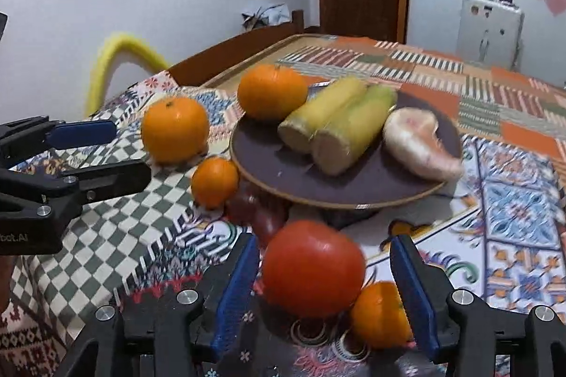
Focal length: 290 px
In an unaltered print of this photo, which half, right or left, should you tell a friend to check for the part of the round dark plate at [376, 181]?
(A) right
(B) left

(A)

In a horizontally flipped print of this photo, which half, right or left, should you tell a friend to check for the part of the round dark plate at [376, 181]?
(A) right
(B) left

(B)

